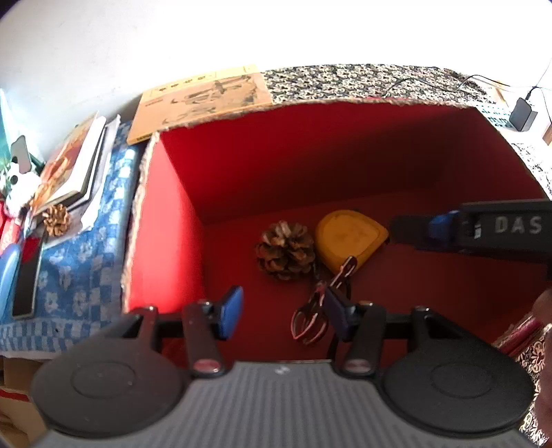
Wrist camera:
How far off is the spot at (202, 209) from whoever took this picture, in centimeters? 24 cm.
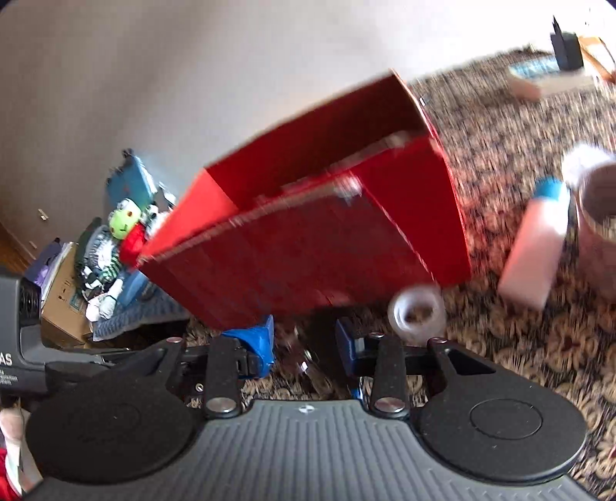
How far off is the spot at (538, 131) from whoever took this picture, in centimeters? 24 cm.
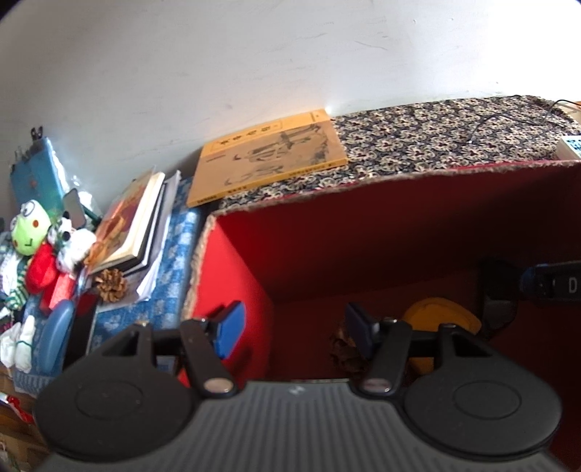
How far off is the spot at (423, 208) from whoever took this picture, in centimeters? 16 cm.
